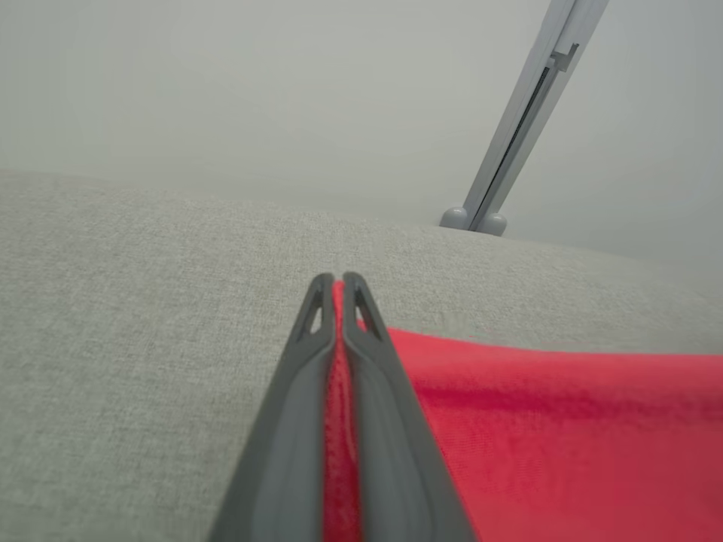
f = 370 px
Input: Which one is more distant from the lens: point (422, 257) or point (187, 316)?
Output: Point (422, 257).
Input: How far does the camera sit from point (25, 363)?
Output: 15.1 cm.
Input: Which is nearer to us in this shot, point (667, 188) or point (636, 21)?
Output: Point (636, 21).
Input: I'd like the distance from the camera to point (77, 160).
Output: 57.3 cm.
Input: Looking at this photo, what's the depth of point (610, 24)?
Output: 45.6 cm.
